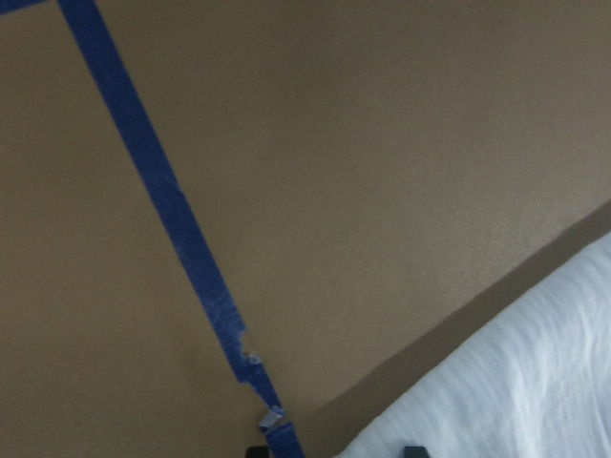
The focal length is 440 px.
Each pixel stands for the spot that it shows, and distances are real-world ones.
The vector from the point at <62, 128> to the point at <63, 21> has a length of 3 cm.
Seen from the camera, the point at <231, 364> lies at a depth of 15 cm.
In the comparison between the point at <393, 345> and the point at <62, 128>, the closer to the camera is the point at <62, 128>.
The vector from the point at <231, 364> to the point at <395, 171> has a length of 9 cm.
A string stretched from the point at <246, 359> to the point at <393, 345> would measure 5 cm.
